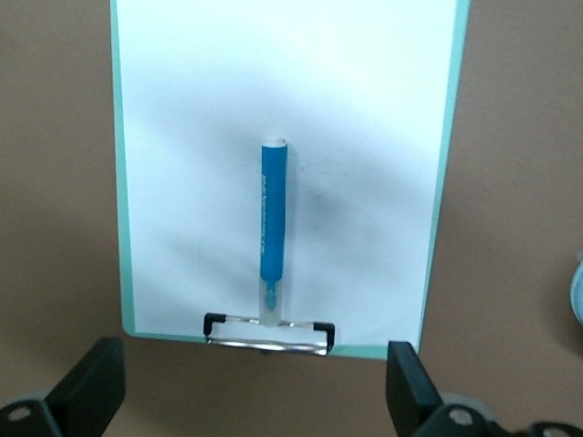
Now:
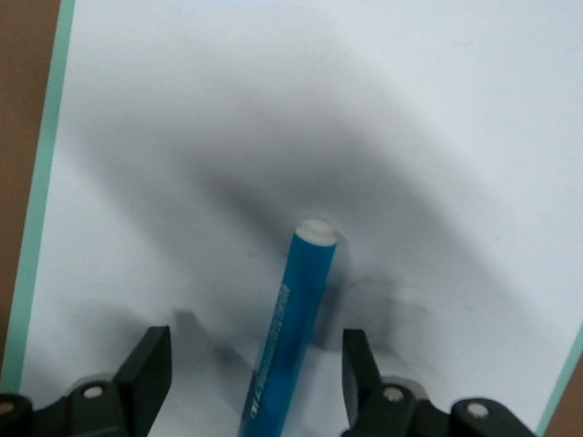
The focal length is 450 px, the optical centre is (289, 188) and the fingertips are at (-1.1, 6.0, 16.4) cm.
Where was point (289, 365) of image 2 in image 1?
[275, 219]
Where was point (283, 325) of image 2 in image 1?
[266, 197]
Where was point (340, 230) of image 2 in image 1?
[288, 139]
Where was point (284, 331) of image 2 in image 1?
[268, 200]
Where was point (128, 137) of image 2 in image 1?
[163, 110]
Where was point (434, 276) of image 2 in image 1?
[345, 154]
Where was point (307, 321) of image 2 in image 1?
[279, 192]
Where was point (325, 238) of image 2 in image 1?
[278, 143]
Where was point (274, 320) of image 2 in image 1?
[262, 196]
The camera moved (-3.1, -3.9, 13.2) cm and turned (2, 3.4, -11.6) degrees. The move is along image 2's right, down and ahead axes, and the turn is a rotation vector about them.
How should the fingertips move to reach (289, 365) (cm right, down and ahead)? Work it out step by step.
In image 1: (275, 219)
Lens distortion: small
Without the rotation = (275, 219) rotated by (-2, -3.4, 11.6) degrees = (241, 229)
Parallax in y = 229 - 365 = -136 px
Pixels from centre = 229 - 188 = 41 px
Depth = (focal length · move down - pixels from centre · move ahead) / parallax = (450 · (-3.9) - 41 · 13.2) / (-136) = (-1755 - 541.2) / (-136) = -2296.2 / (-136) = 16.9 cm
Right of the camera = (x - centre x) · depth / focal length = (289 - 289) · 16.9 / 450 = 0.0 cm
Down from the camera = (y - centre y) · depth / focal length = (365 - 188) · 16.9 / 450 = 6.6 cm
Offset = (right, down, depth) - fingertips = (0.0, 6.6, 16.9) - (-1.1, 6.0, 16.4) = (1.1, 0.6, 0.5) cm
Would the fingertips close on that exact spot? yes
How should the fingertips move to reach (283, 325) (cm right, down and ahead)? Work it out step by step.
In image 1: (266, 197)
Lens distortion: small
Without the rotation = (266, 197) rotated by (-2, -3.4, 11.6) degrees = (236, 205)
Parallax in y = 205 - 325 = -120 px
Pixels from centre = 205 - 188 = 17 px
Depth = (focal length · move down - pixels from centre · move ahead) / parallax = (450 · (-3.9) - 17 · 13.2) / (-120) = (-1755 - 224.4) / (-120) = -1979.4 / (-120) = 16.5 cm
Right of the camera = (x - centre x) · depth / focal length = (283 - 289) · 16.5 / 450 = -0.2 cm
Down from the camera = (y - centre y) · depth / focal length = (325 - 188) · 16.5 / 450 = 5.0 cm
Offset = (right, down, depth) - fingertips = (-0.2, 5.0, 16.5) - (-1.1, 6.0, 16.4) = (0.9, -1.0, 0.1) cm
Would the fingertips close on that exact spot? yes
